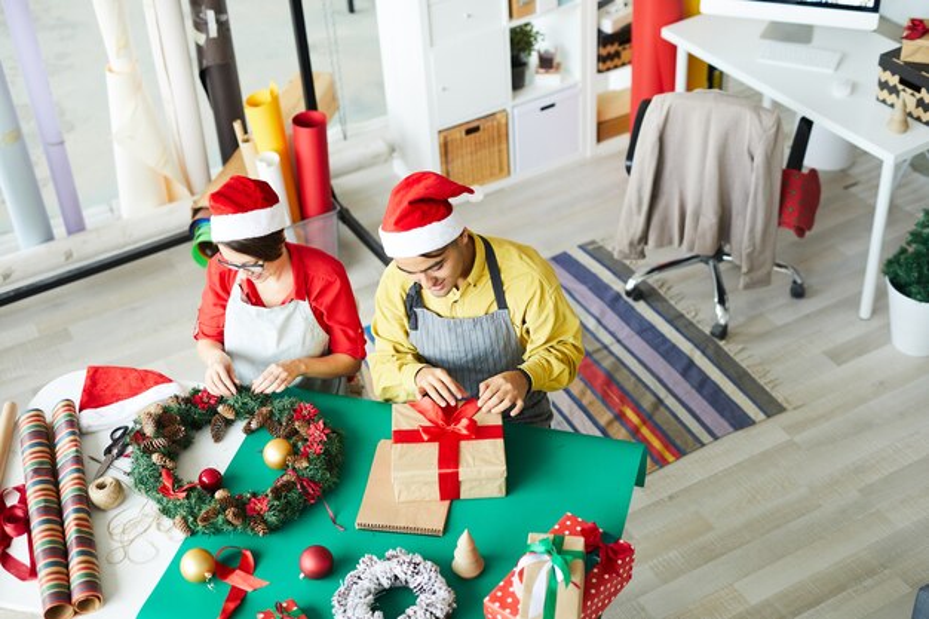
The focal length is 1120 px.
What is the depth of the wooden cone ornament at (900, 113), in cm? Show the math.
Edge pixels: (899, 94), (905, 132)
Actual size: about 12.8 cm
Size in pixels = sqrt((905 - 899)^2 + (132 - 94)^2) = 38 px
Distance from the camera = focal length * actual size / size in pixels = 1120 * 12.8 / 38 = 377.3 cm
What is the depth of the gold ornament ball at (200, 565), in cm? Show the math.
Edge pixels: (179, 565), (216, 565)
Actual size: about 7.3 cm
Size in pixels = 216 - 179 = 37 px
Distance from the camera = focal length * actual size / size in pixels = 1120 * 7.3 / 37 = 221.0 cm
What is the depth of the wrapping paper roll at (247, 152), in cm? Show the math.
Edge pixels: (239, 119), (255, 178)
Actual size: about 22.4 cm
Size in pixels = sqrt((255 - 239)^2 + (178 - 119)^2) = 61 px
Distance from the camera = focal length * actual size / size in pixels = 1120 * 22.4 / 61 = 411.3 cm
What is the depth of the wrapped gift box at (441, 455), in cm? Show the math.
Edge pixels: (391, 450), (505, 450)
Actual size: about 23.5 cm
Size in pixels = 505 - 391 = 114 px
Distance from the camera = focal length * actual size / size in pixels = 1120 * 23.5 / 114 = 230.9 cm
